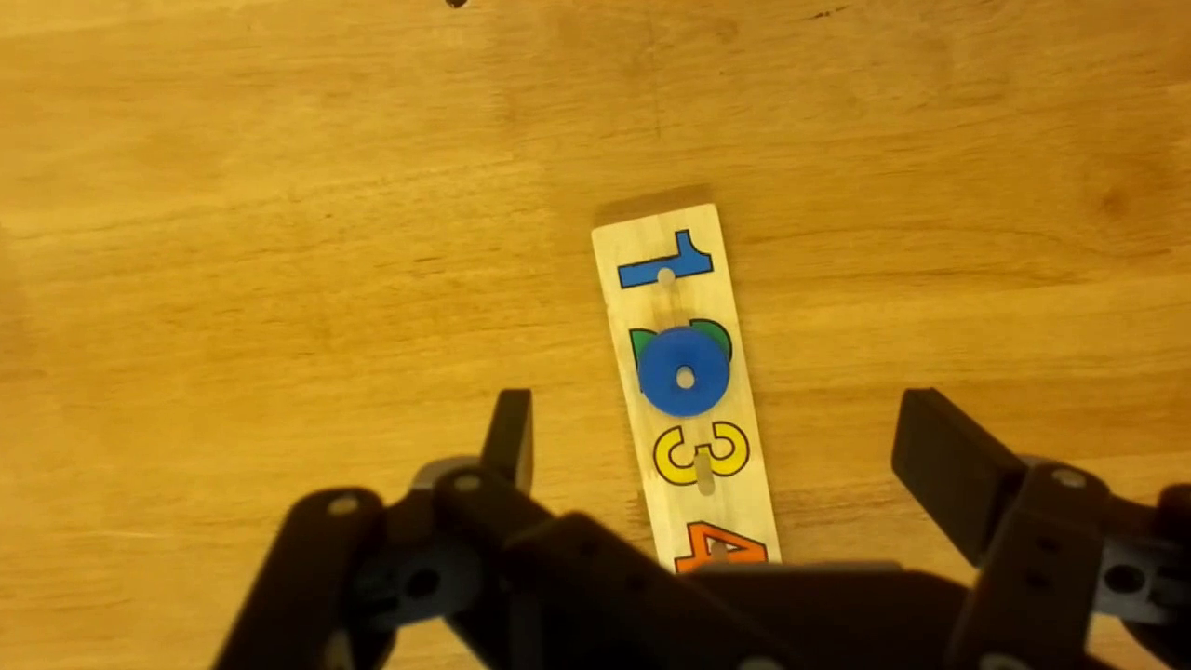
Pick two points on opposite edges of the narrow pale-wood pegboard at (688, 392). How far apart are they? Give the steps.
Physical size ≈ 5.4 cm
Edges: (627, 404), (749, 381)
Size in pixels = sqrt((749 - 627)^2 + (404 - 381)^2) = 124 px
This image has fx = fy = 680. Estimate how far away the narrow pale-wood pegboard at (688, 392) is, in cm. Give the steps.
Depth = focal length * physical size / size in pixels = 680 * 5.4 / 124 = 29.6 cm
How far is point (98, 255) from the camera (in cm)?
32.0
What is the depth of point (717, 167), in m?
0.287
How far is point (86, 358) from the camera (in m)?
0.329
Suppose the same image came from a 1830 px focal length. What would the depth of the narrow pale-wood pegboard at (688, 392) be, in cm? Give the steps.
Depth = focal length * physical size / size in pixels = 1830 * 5.4 / 124 = 79.7 cm
